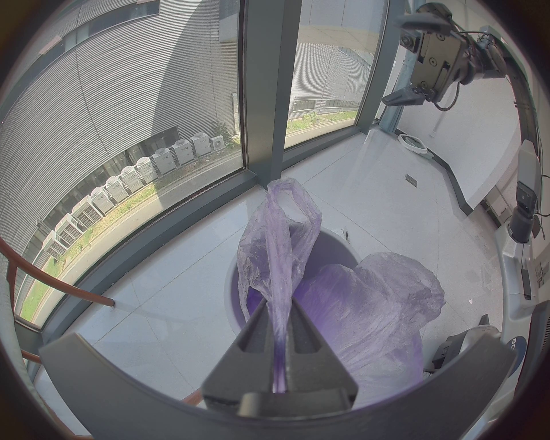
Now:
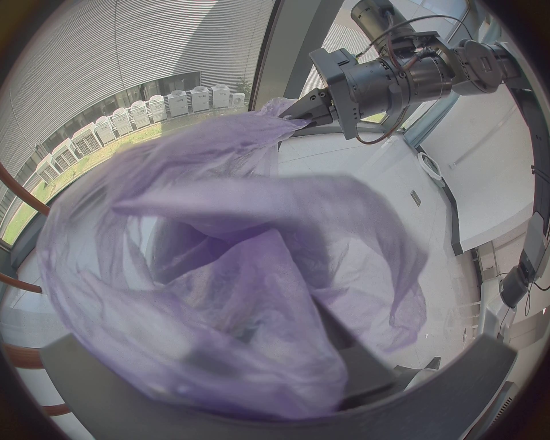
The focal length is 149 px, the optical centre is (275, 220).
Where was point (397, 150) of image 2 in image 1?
[377, 142]
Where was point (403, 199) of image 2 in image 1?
[400, 186]
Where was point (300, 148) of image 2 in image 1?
[295, 176]
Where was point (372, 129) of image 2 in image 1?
[349, 133]
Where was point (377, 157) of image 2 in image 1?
[363, 157]
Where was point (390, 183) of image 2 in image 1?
[382, 177]
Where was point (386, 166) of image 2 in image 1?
[373, 162]
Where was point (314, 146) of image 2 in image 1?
[306, 170]
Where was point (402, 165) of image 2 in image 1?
[387, 154]
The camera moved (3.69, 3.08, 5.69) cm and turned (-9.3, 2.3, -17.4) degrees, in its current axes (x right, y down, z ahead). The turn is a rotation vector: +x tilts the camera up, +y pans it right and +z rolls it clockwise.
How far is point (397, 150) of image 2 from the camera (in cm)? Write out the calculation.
Same point in image 1: (377, 142)
Lens distortion: too large to triangulate
Depth by eye ≈ 113.5 cm
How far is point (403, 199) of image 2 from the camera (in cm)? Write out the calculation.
Same point in image 1: (400, 186)
Lens distortion: too large to triangulate
Depth by eye ≈ 75.9 cm
